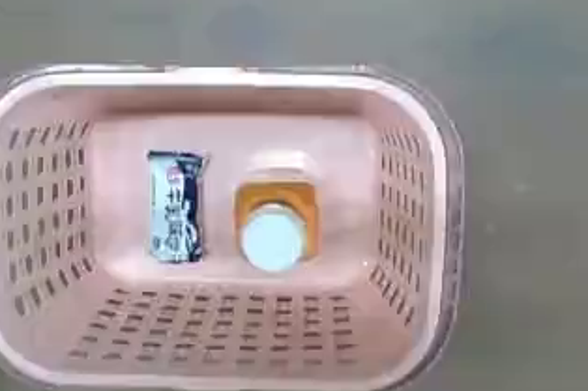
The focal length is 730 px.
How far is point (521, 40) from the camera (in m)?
0.575
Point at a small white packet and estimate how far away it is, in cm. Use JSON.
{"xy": [175, 208], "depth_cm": 58.1}
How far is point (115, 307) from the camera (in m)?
0.560
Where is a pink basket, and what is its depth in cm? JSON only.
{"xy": [206, 333], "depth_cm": 52.1}
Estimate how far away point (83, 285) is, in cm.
56.9
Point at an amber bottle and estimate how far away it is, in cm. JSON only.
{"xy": [276, 231], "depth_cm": 43.7}
